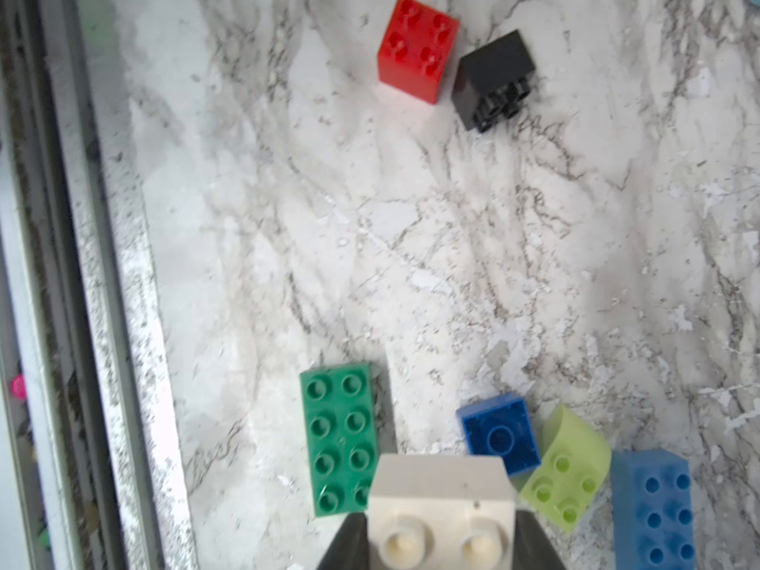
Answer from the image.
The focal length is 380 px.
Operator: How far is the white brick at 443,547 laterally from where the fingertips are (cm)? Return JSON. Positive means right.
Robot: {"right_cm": 0.2}
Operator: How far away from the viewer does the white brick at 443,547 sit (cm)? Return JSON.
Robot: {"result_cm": 8.0}
